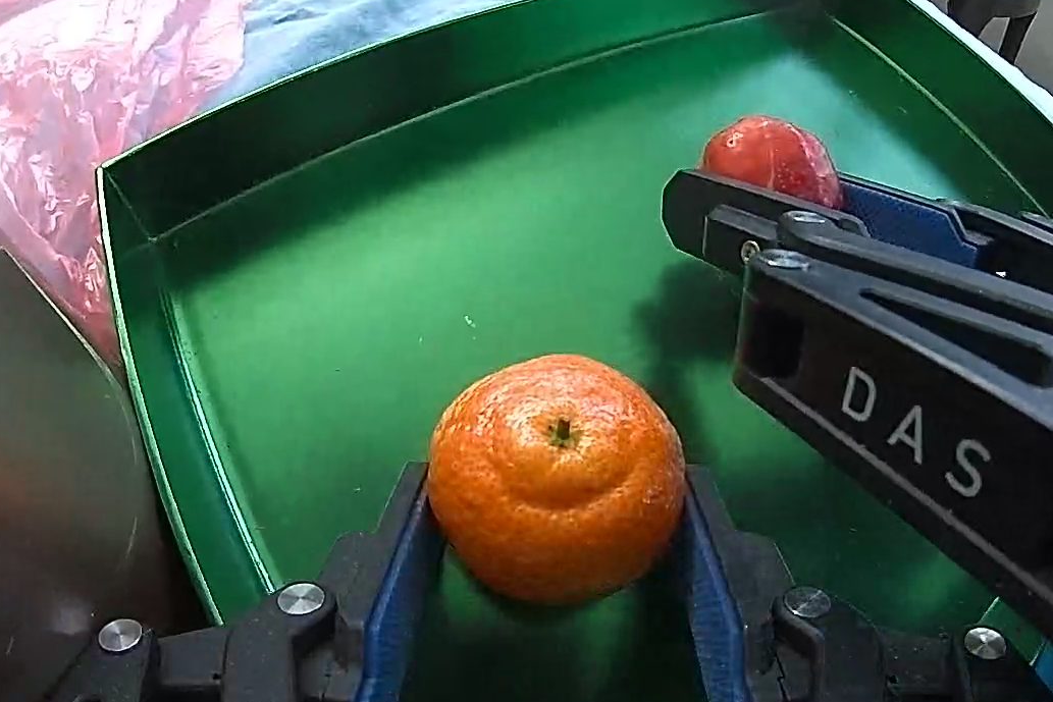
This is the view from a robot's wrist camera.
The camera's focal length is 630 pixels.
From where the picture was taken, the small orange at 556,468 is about 9 centimeters away.
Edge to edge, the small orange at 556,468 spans 4 centimeters.
